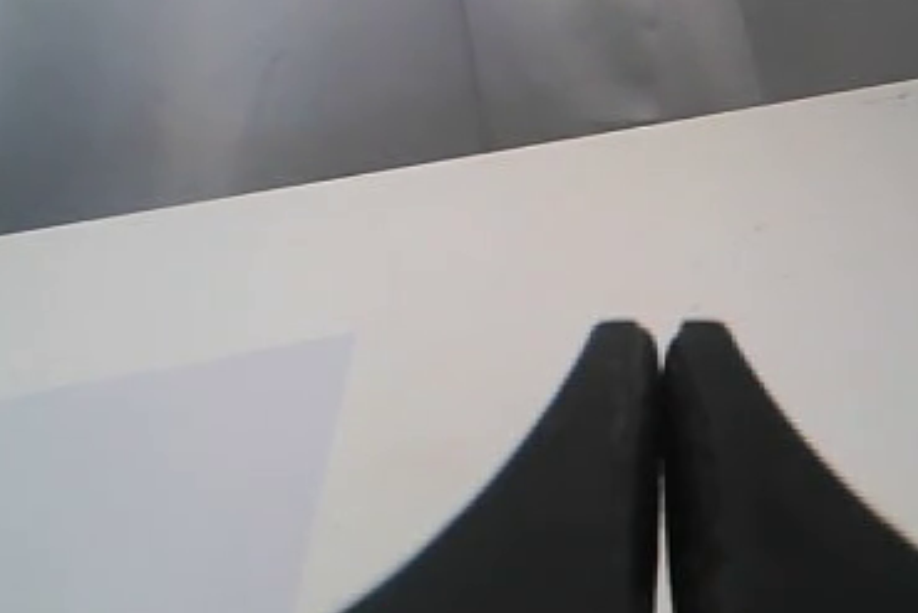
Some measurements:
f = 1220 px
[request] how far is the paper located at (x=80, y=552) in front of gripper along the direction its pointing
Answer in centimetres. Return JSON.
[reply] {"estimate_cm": 27.9}
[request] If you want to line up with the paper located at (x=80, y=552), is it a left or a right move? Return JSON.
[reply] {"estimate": "left"}
